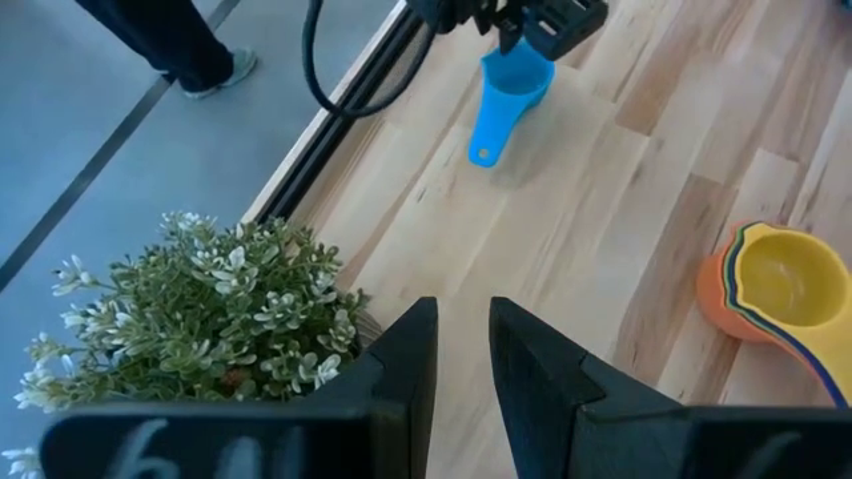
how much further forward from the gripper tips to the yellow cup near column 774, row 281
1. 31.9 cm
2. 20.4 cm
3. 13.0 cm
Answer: 2.
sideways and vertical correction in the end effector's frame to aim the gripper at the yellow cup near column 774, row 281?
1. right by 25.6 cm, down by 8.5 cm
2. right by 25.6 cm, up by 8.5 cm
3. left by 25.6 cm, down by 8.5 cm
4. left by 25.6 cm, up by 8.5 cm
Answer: 1.
